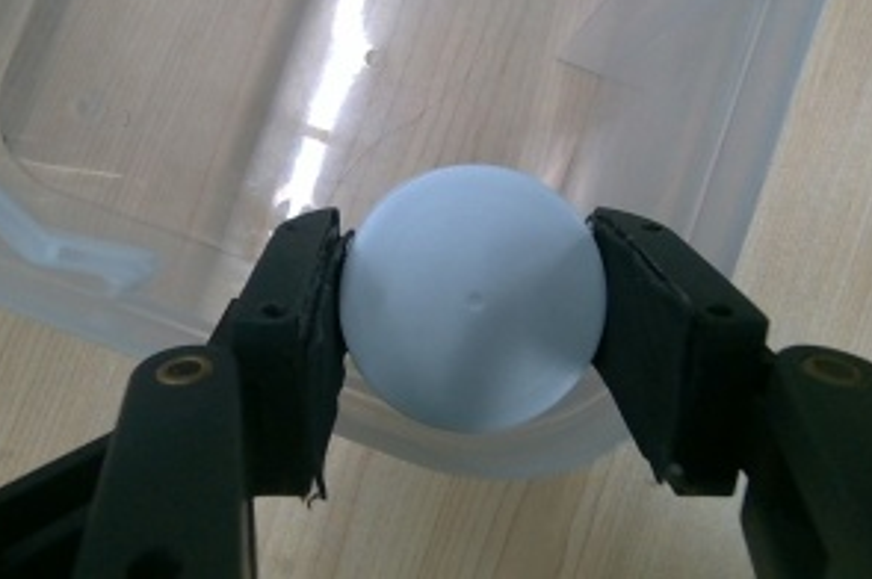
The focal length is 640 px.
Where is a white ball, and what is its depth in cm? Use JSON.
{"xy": [474, 290], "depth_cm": 8.8}
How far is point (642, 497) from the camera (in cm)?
19.8
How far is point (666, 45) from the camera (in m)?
0.200
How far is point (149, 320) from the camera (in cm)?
19.8
